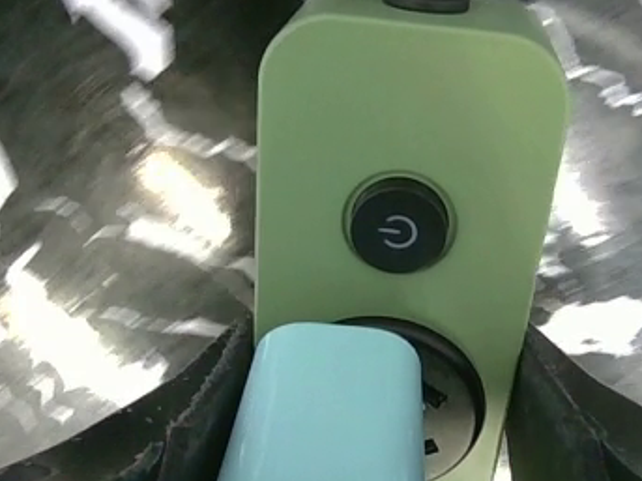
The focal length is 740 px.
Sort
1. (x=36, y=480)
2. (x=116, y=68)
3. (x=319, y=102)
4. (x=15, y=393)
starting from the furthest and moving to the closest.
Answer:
(x=15, y=393) > (x=116, y=68) > (x=319, y=102) > (x=36, y=480)

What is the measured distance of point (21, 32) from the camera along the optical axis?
0.443 feet

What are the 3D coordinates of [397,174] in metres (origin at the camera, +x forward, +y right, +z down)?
(0.109, 0.012, -0.010)

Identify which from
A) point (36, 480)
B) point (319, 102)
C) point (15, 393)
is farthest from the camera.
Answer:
point (15, 393)

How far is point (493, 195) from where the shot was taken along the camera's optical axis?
10.9 cm

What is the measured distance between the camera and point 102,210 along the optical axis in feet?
0.494

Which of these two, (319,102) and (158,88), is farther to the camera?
(158,88)

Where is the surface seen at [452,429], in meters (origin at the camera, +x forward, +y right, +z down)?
(0.125, 0.023, 0.033)

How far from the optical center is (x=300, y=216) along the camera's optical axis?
114 millimetres

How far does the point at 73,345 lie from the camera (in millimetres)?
167

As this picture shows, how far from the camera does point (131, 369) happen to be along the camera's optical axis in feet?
0.554

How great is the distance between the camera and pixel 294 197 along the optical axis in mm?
113

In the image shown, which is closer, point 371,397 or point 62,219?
point 371,397

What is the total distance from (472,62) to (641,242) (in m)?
0.070

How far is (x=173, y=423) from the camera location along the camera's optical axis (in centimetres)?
10.4

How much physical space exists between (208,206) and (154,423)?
5.6cm

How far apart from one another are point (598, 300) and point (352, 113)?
0.263 feet

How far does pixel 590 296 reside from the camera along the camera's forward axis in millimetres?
154

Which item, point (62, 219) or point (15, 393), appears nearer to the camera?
point (62, 219)

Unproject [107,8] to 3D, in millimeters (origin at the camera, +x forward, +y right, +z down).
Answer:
(132, -37, -41)

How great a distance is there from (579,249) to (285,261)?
6.7 centimetres

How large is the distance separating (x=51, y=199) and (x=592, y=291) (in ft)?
0.371
